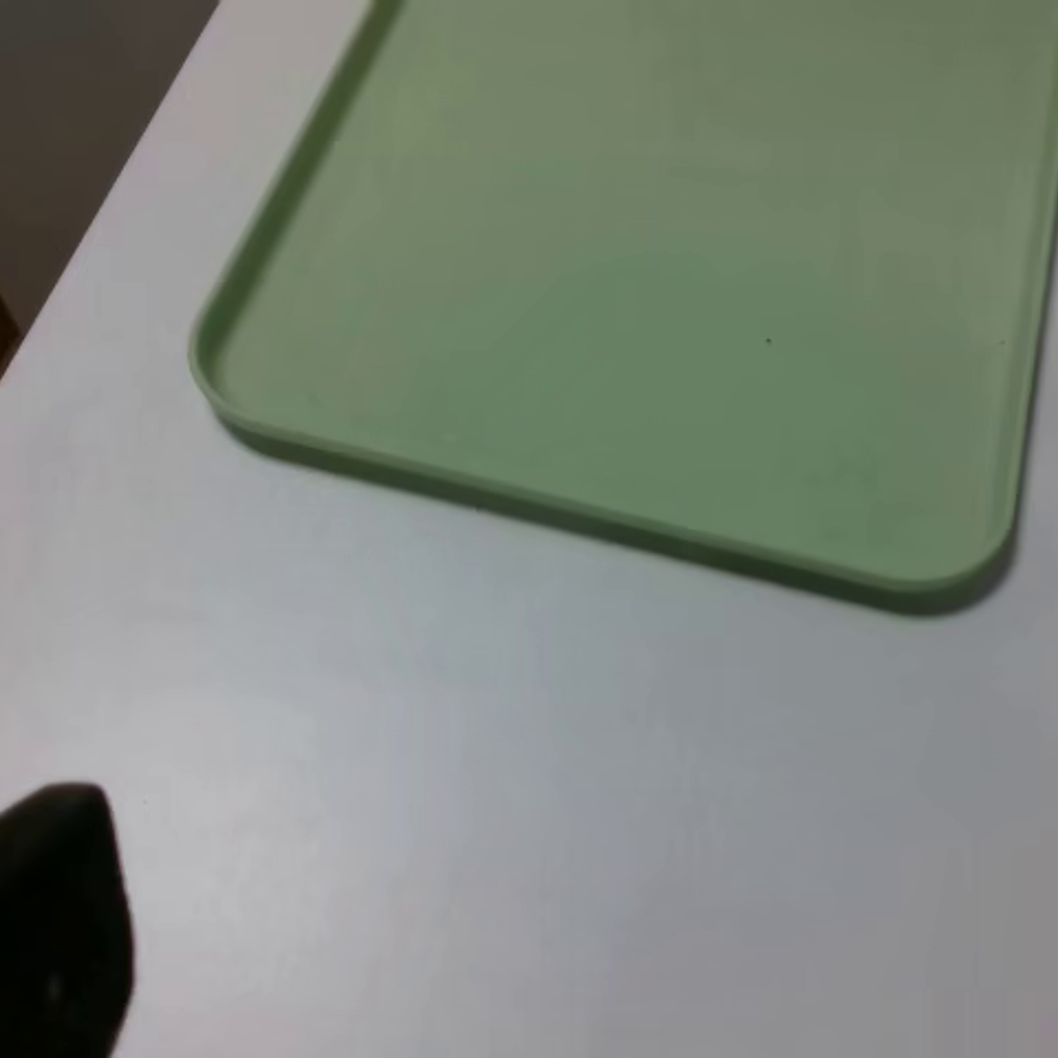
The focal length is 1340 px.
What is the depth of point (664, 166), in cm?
49.2
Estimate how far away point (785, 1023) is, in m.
0.34
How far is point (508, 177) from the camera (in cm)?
48.9
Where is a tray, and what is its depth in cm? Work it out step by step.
Pixel: (662, 265)
Edge pixels: (267, 204), (1044, 312)
Span in pixels = sqrt((1044 - 267)^2 + (312 - 204)^2) = 784 px
Real span: about 27.0 cm
Depth = focal length * real span / span in pixels = 1340 * 27.0 / 784 = 46.1 cm
